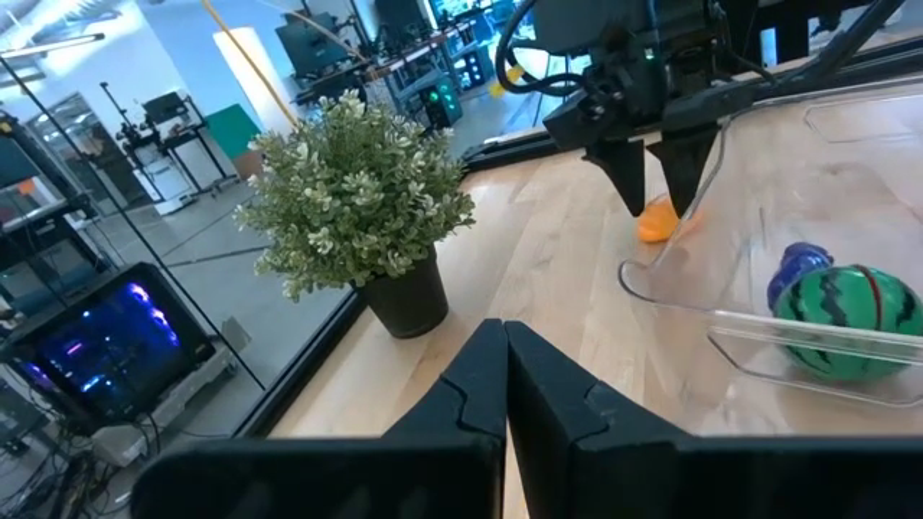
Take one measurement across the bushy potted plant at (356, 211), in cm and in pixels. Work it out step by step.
Real size ~ 14.3 cm
Edge pixels: (329, 288), (391, 113)
Size in the image = sqrt((391 - 329)**2 + (288 - 113)**2) = 186 px
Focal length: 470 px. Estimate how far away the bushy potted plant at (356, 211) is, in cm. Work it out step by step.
Depth = focal length * real size / size in the image = 470 * 14.3 / 186 = 36.1 cm
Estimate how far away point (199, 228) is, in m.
4.593
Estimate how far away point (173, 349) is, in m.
2.227
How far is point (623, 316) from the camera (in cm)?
37.1
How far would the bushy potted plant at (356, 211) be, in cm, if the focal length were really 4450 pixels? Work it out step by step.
Depth = focal length * real size / size in the image = 4450 * 14.3 / 186 = 342.1 cm
